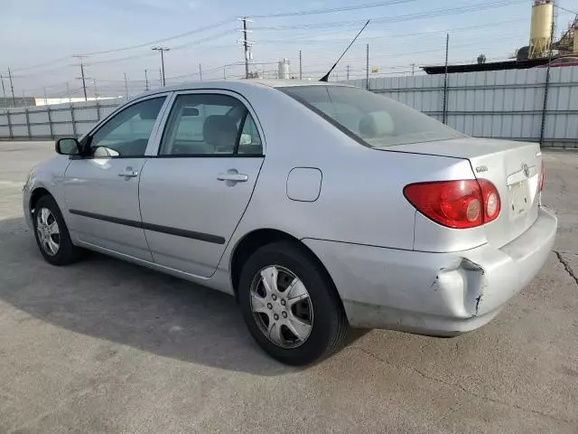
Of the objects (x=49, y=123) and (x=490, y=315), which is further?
(x=49, y=123)

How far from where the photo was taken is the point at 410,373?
2.69m

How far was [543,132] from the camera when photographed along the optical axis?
54.1 feet

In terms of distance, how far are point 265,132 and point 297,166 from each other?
36 cm

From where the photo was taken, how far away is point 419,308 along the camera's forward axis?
2.25m

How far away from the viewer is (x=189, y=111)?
341 cm

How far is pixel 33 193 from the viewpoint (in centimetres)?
474

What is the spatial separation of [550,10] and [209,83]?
1374 inches

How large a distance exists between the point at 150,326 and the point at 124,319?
9.8 inches

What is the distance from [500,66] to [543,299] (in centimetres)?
2421

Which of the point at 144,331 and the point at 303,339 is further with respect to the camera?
the point at 144,331

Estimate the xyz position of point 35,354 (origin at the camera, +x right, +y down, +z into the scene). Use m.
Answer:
(-1.55, 0.84, 2.98)

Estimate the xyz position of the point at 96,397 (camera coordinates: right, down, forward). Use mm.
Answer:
(-998, 933, 2527)

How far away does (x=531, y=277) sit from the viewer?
259cm

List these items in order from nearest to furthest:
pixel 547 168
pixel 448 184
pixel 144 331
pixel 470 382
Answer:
pixel 448 184, pixel 470 382, pixel 144 331, pixel 547 168

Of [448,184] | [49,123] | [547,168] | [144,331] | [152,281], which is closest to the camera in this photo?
[448,184]

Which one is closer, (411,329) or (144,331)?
(411,329)

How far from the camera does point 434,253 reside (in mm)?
2168

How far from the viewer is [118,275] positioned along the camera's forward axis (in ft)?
14.4

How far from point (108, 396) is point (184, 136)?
170 cm

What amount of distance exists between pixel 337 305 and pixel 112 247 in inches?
86.6

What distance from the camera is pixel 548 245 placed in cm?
279

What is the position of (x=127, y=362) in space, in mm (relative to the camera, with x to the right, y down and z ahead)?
(-945, 850, 2861)
